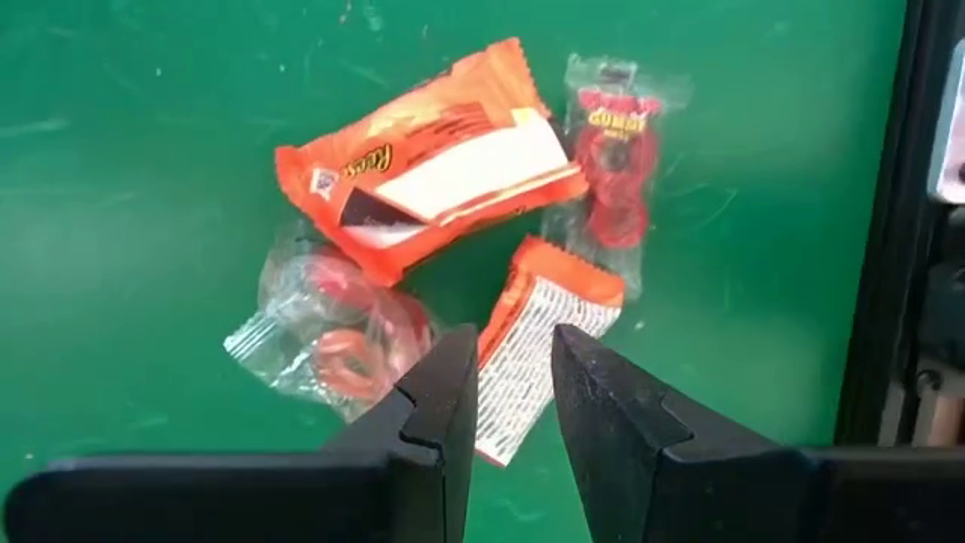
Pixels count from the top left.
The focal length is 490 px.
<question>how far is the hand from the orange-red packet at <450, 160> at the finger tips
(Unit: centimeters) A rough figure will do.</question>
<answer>7 cm.</answer>
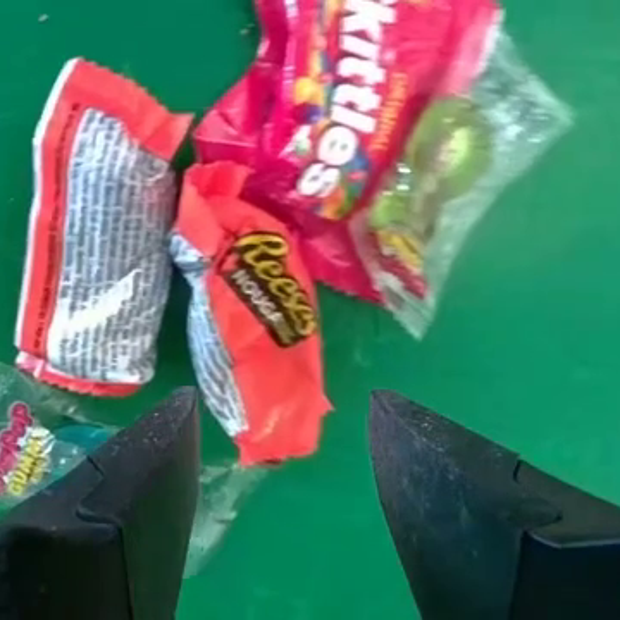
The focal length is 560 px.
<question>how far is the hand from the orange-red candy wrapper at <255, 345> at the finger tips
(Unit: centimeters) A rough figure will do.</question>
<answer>3 cm.</answer>
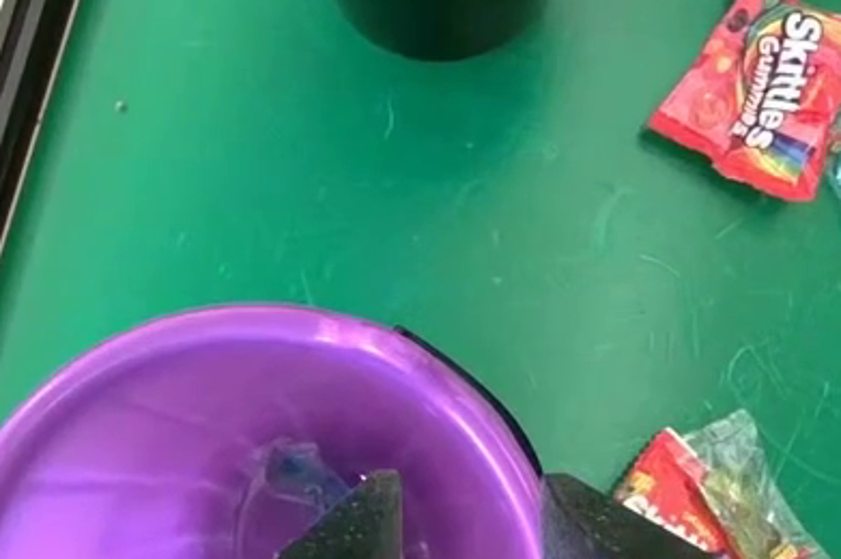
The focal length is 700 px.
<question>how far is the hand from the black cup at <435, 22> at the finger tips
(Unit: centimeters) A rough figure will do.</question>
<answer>25 cm.</answer>
